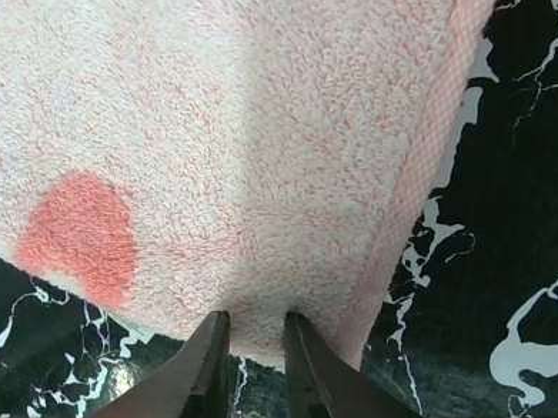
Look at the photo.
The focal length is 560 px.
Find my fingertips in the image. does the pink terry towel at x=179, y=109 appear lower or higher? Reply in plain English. In the image, the pink terry towel at x=179, y=109 appears higher than the fingertips.
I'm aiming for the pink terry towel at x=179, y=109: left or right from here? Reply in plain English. To grasp the pink terry towel at x=179, y=109, the jaws have to slide left.
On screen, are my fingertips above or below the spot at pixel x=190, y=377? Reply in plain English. In the shot, the fingertips are above the spot at pixel x=190, y=377.
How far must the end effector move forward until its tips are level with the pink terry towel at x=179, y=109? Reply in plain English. The axial distance from the jaws to the pink terry towel at x=179, y=109 is 1.5 in.
